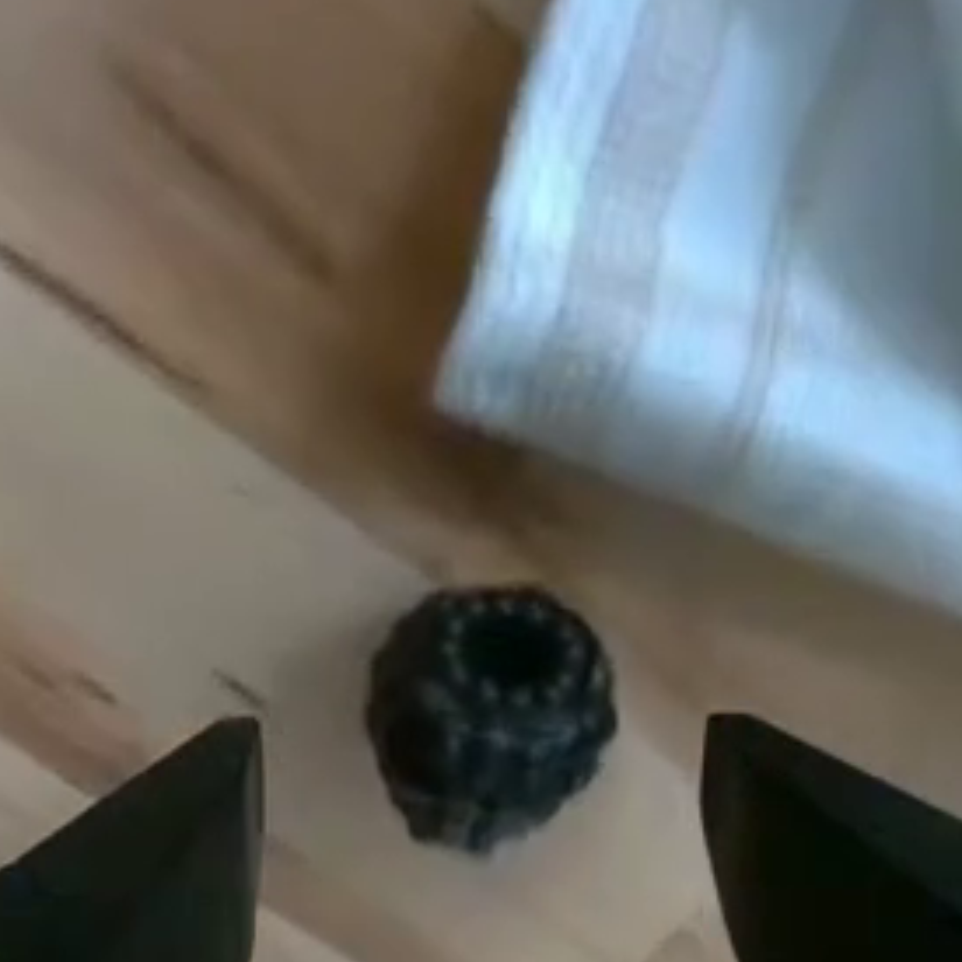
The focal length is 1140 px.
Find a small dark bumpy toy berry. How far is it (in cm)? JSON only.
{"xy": [487, 683], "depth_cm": 9.9}
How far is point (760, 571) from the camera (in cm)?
10.9
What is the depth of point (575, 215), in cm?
8.9
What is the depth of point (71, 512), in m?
0.111
